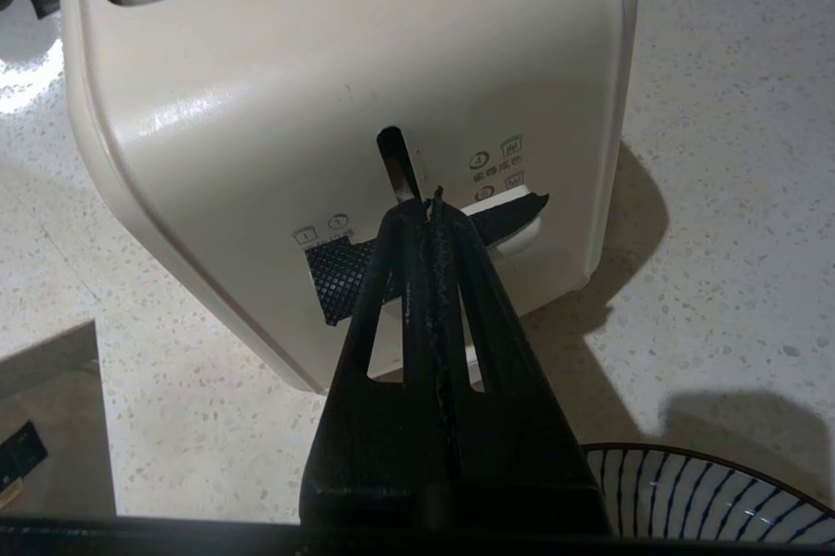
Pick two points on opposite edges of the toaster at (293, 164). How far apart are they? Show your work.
True span: about 12.7 cm
Edge pixels: (85, 164), (615, 164)
Apparent span = 615 - 85 = 530 px
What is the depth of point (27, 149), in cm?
36.6
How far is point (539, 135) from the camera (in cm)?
13.0
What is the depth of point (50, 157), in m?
0.357
